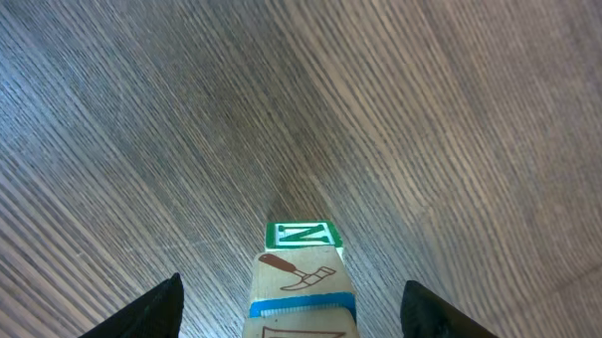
Teleop check — nudging the hand 2cm forward, would it still be short of the green-marked cube seen at <290, 235>? Return a boolean.

true

